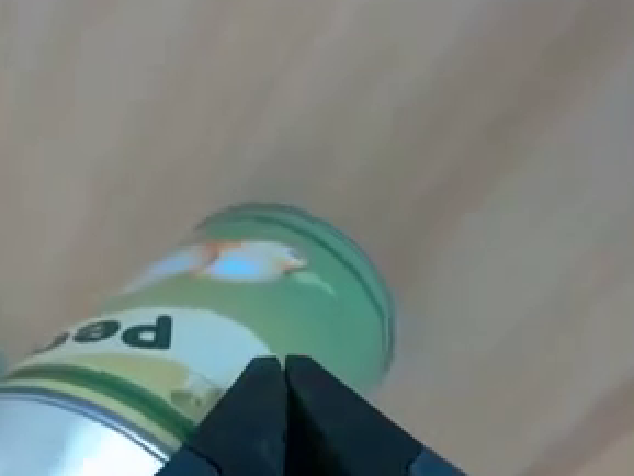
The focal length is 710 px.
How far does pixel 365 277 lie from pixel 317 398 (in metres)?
0.095

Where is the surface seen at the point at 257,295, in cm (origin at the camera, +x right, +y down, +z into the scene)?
(-1.3, 1.2, 15.4)

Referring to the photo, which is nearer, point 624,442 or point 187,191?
point 187,191

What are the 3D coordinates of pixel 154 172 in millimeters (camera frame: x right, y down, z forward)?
(-46, -18, 195)

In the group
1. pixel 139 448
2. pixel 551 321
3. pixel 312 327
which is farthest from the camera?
pixel 551 321

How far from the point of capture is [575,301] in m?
0.176

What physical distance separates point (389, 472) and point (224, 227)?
0.394ft

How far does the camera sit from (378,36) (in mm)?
167

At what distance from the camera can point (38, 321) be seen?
226mm

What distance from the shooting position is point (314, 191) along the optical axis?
0.605 ft

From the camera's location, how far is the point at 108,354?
12.9 cm

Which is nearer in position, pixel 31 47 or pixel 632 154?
pixel 632 154

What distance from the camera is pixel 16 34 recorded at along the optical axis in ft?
0.630

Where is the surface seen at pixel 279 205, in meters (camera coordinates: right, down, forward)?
(-0.010, -0.009, 0.188)

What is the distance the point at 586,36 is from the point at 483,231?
4.7 cm

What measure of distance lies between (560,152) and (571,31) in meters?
0.025

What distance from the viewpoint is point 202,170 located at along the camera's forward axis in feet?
0.626

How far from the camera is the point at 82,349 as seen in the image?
5.16 inches

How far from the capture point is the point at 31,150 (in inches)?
8.01

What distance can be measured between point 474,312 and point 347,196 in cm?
4.3

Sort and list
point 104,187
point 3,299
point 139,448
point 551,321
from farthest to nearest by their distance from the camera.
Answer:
point 3,299 → point 104,187 → point 551,321 → point 139,448

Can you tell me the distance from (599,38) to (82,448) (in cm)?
13.1

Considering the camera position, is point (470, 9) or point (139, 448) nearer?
point (139, 448)
